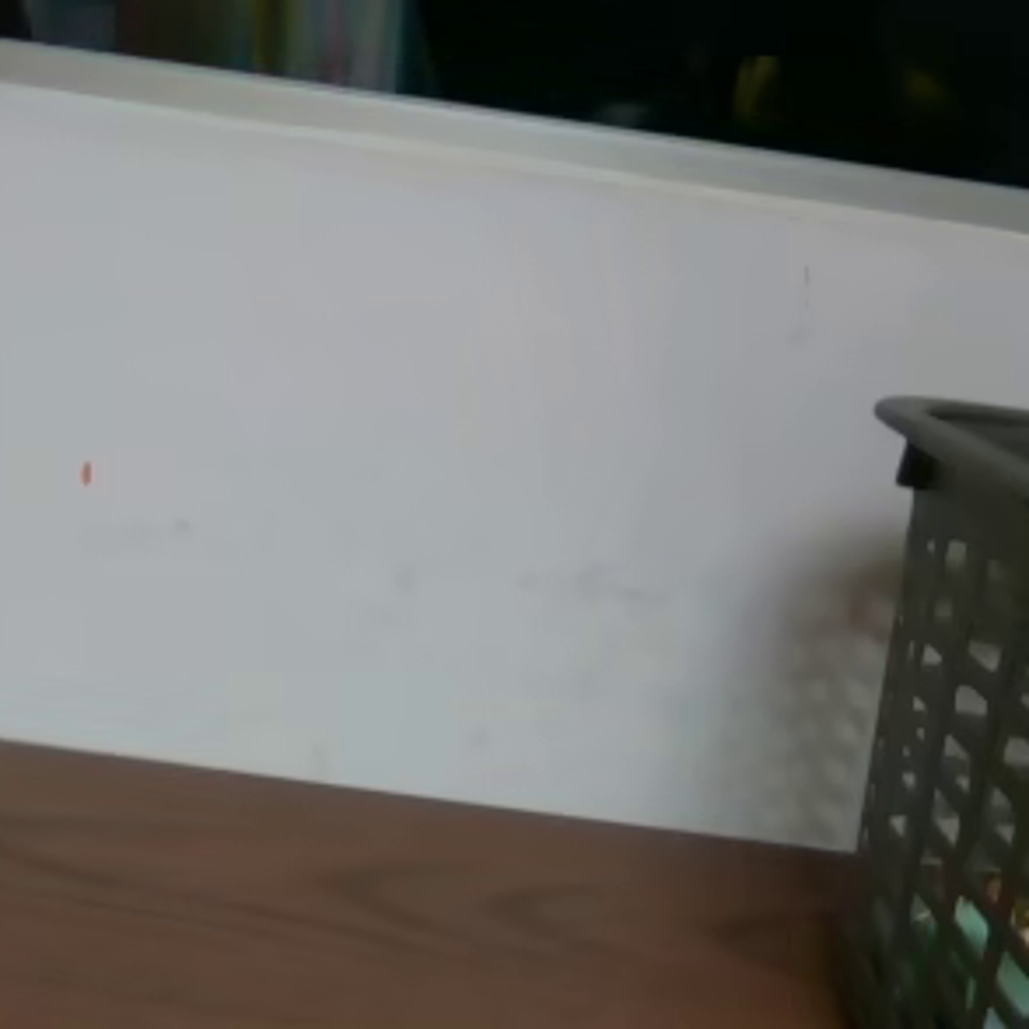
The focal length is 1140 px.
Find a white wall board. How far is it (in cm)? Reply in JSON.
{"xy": [463, 558], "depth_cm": 63.2}
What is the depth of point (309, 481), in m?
0.620
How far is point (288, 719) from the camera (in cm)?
66.8
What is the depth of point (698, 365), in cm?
59.3
